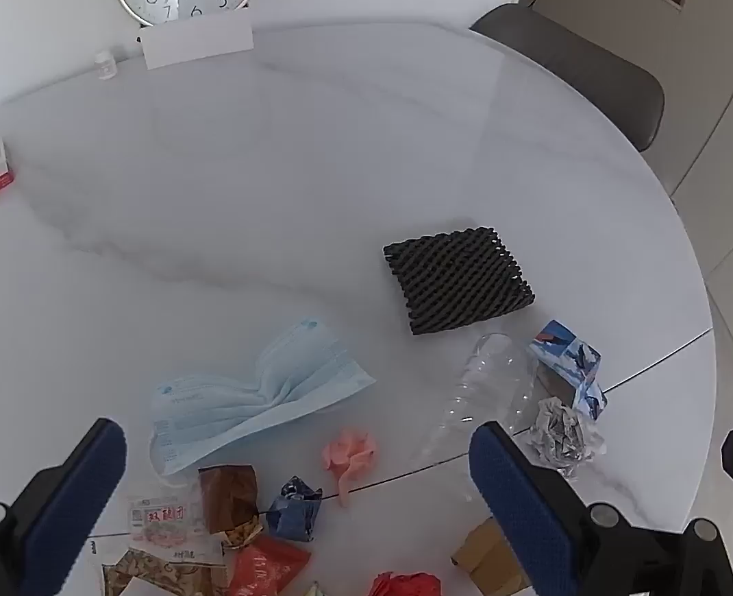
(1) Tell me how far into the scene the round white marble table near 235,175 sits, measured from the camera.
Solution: Approximately 45.4 cm
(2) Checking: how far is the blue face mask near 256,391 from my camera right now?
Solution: Approximately 31.6 cm
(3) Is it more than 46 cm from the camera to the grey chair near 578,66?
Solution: Yes
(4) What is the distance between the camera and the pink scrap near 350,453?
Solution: Approximately 29.3 cm
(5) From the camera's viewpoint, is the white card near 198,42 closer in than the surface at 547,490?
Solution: No
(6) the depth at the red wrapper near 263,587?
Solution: Approximately 22.6 cm
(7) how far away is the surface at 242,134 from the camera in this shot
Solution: Approximately 49.7 cm
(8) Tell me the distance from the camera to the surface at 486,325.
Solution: Approximately 38.8 cm
